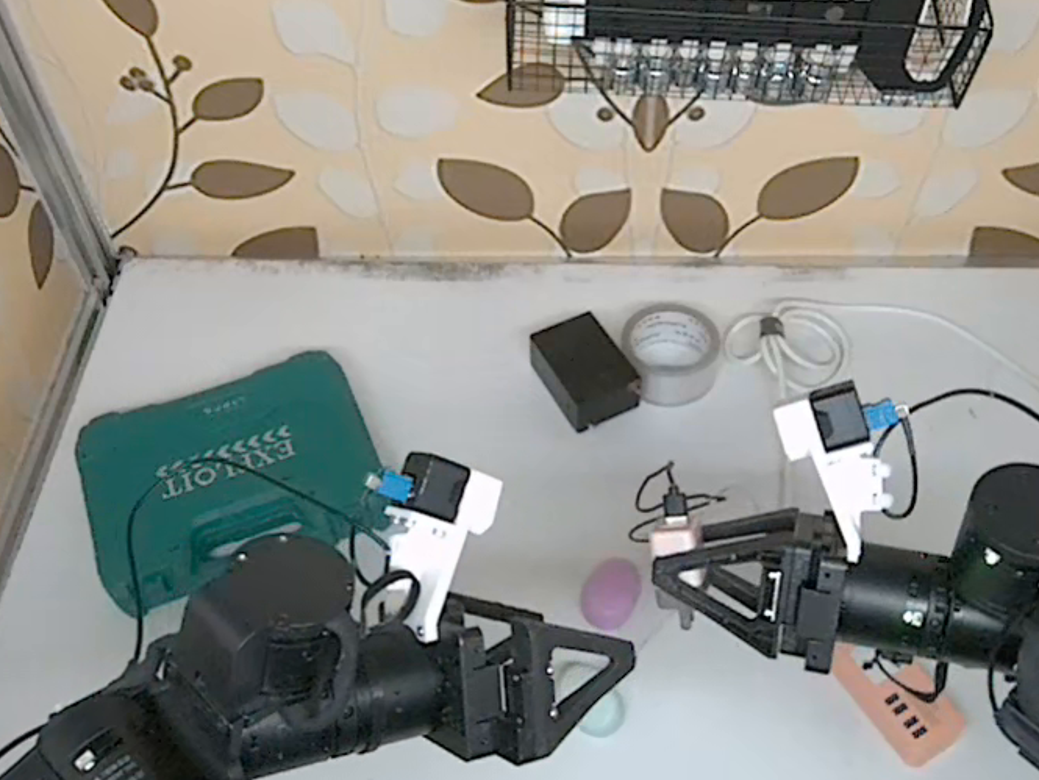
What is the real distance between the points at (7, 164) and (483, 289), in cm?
47.8
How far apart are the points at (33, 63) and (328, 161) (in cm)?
28.3
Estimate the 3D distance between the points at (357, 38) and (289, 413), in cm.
35.0
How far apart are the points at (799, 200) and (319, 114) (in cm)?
49.6
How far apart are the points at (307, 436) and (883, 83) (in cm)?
58.4
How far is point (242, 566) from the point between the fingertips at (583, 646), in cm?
22.2
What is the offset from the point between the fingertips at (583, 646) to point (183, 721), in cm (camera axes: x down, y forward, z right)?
0.3, -13.2, -17.9
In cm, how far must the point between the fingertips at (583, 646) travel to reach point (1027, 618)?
23.4
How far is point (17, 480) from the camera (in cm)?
111.7
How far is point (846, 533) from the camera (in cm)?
60.8
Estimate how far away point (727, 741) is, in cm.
90.5
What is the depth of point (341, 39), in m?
1.053
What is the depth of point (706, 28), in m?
0.873
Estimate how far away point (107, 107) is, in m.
1.118
